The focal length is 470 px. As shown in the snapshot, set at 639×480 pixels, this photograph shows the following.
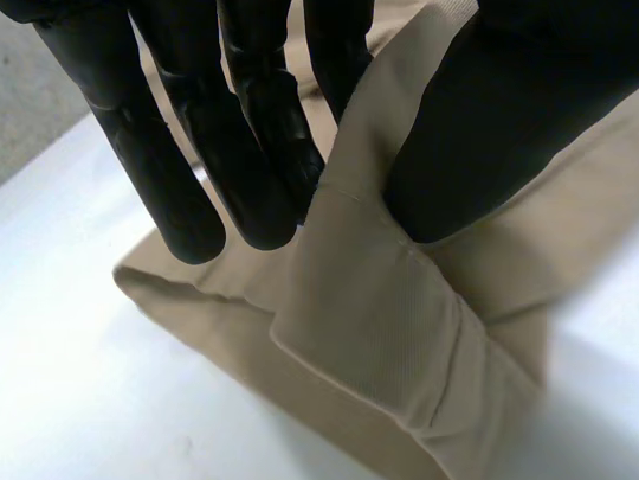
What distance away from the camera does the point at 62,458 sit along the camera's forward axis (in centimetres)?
20.3

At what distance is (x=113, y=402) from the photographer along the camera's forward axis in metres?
0.213

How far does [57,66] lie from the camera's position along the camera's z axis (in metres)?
0.584

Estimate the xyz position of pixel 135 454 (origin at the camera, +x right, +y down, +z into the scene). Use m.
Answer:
(-0.077, 0.089, 0.190)

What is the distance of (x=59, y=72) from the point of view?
0.588 meters

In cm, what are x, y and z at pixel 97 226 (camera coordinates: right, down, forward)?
(-16.4, -1.0, 34.3)

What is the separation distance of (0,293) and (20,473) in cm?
18.6

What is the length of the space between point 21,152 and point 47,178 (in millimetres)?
137

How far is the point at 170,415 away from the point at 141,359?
0.129ft

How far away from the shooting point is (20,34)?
554 millimetres

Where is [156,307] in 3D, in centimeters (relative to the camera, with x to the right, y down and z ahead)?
(-8.1, 3.4, 23.1)

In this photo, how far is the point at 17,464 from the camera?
0.212m

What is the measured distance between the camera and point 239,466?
0.171 metres

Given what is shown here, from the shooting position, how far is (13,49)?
1.821ft

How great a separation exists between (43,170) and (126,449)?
453mm

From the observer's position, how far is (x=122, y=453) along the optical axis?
193 millimetres

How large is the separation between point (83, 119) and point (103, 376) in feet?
1.617
